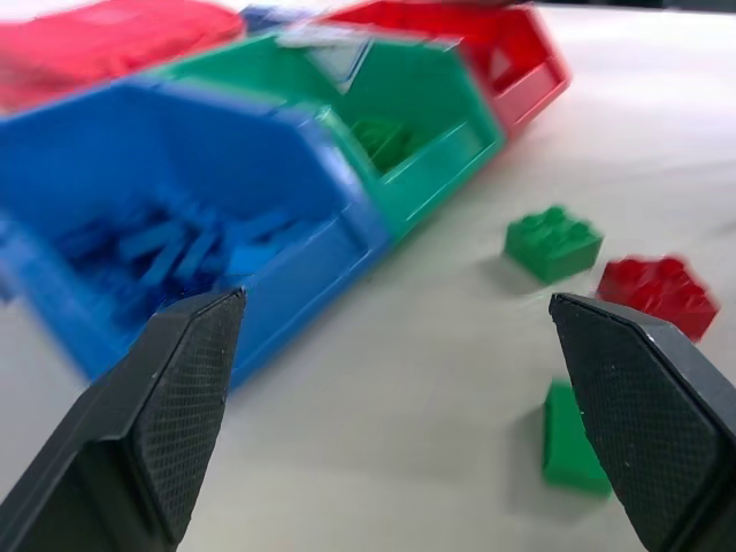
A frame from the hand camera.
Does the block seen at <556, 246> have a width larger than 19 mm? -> yes
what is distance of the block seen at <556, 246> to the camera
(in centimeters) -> 21.4 cm
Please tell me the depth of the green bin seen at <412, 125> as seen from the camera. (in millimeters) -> 296 mm
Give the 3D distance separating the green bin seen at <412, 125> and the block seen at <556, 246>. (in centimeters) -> 13.2 cm
